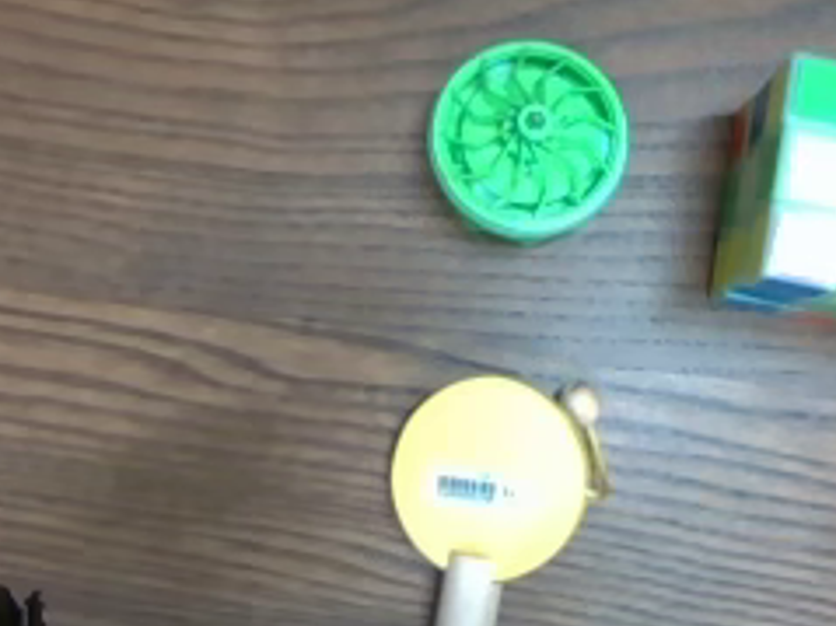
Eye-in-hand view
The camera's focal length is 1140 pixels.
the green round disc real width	5.1 cm.
